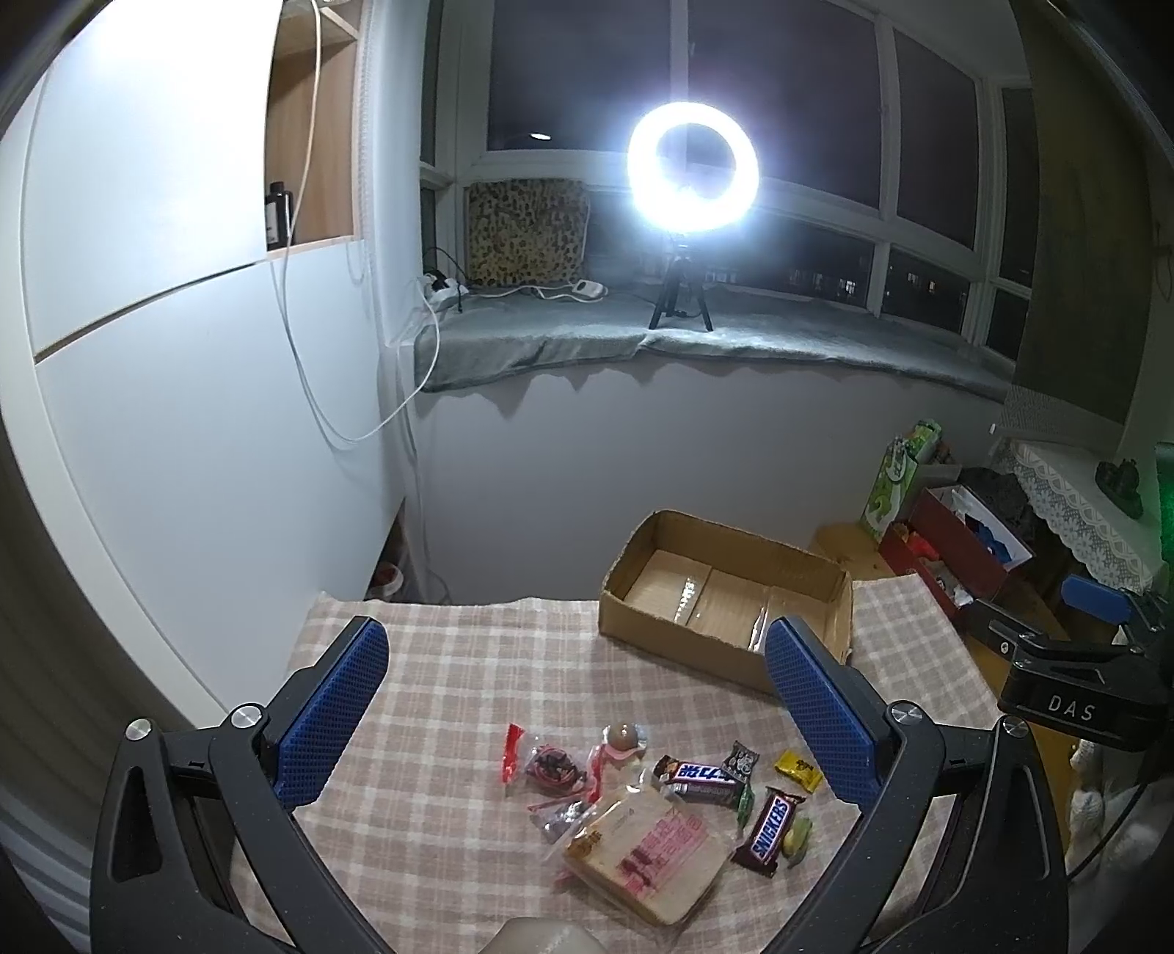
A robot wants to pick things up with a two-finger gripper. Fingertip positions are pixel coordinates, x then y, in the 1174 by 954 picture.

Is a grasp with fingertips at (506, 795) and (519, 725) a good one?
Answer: Yes

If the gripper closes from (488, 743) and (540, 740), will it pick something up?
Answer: Yes

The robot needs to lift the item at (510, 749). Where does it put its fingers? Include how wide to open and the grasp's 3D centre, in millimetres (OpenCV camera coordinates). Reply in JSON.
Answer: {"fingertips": [[506, 799], [519, 721]], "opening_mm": 78, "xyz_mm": [-56, 232, 334]}

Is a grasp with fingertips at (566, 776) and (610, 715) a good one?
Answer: No

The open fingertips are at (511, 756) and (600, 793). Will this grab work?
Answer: No

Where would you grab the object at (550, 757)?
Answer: [[542, 803], [573, 751]]

